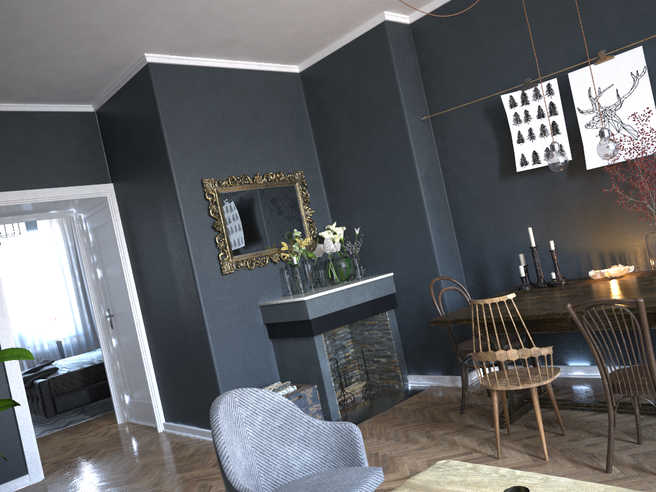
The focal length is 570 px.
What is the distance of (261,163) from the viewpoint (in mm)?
4853

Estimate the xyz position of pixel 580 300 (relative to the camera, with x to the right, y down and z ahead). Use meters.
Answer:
(1.33, 0.24, 2.99)

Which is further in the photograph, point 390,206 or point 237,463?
point 390,206

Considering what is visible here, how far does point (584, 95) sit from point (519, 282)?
141 cm

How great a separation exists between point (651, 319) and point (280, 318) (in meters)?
2.59

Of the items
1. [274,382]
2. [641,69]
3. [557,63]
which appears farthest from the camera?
[274,382]

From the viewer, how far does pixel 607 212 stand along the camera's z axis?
3773 mm

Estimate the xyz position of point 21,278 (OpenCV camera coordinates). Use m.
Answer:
(-4.68, 0.36, 8.66)

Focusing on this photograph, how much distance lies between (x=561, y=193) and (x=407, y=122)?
4.22 feet

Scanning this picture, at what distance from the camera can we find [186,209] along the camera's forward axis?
4.33 metres

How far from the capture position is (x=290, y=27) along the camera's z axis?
4.34m

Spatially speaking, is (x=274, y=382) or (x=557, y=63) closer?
(x=557, y=63)

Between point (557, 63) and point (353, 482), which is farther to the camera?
point (557, 63)

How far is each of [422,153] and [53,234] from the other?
684 centimetres

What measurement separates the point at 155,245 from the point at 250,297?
908 mm

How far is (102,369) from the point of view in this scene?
21.8ft

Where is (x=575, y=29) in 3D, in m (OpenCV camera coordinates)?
(1.63, -1.49, 3.73)

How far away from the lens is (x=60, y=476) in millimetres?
4395

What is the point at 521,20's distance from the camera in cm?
399

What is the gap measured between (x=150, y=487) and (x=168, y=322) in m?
1.41

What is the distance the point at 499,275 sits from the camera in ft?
14.6

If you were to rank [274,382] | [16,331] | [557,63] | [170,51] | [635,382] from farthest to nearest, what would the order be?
[16,331] → [274,382] → [170,51] → [557,63] → [635,382]

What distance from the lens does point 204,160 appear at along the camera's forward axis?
4490mm
